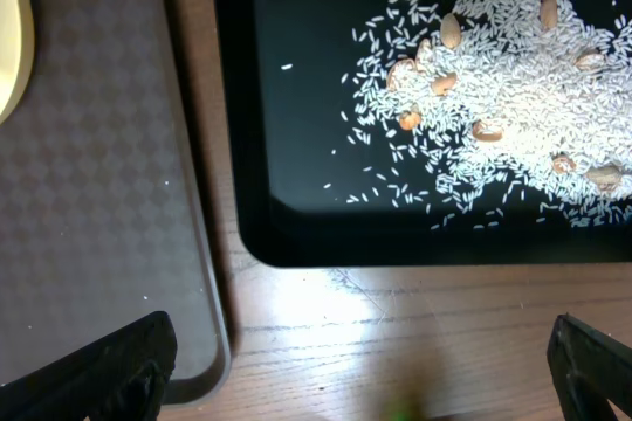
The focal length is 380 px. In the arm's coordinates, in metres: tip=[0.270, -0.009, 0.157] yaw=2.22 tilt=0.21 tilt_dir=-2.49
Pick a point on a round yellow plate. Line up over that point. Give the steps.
Round yellow plate: pixel (11, 34)
Spot straight below the gripper: (358, 206)
Gap right in the image: about -0.209 m
Gap up in the image: about 0.107 m
Image right, in the arm's axes = (cos(yaw), sin(yaw)) = (cos(2.22), sin(2.22)) = (-0.605, 0.797)
Image up, in the arm's axes = (-sin(yaw), cos(yaw)) = (-0.797, -0.605)
Move = gap right * image right + gap up * image up = -0.209 * (-0.605, 0.797) + 0.107 * (-0.797, -0.605) = (0.041, -0.231) m
Target = tip + move = (0.270, -0.009) + (0.041, -0.231) = (0.311, -0.240) m
Length of the move = sqrt(0.041^2 + (-0.231)^2) = 0.235 m
Already lined up (within 0.02 m)? 0.235 >= 0.02, so no
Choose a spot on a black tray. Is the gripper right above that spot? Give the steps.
Black tray: pixel (304, 229)
Spot straight below the gripper: (358, 206)
Gap right in the image: about -0.037 m
Gap up in the image: about -0.017 m
Image right, in the arm's axes = (cos(yaw), sin(yaw)) = (cos(2.22), sin(2.22)) = (-0.605, 0.797)
Image up, in the arm's axes = (-sin(yaw), cos(yaw)) = (-0.797, -0.605)
Move = gap right * image right + gap up * image up = -0.037 * (-0.605, 0.797) + (-0.017) * (-0.797, -0.605) = (0.036, -0.019) m
Target = tip + move = (0.270, -0.009) + (0.036, -0.019) = (0.306, -0.028) m
Length of the move = sqrt(0.036^2 + (-0.019)^2) = 0.041 m
Lined up (within 0.02 m)? 0.041 >= 0.02, so no
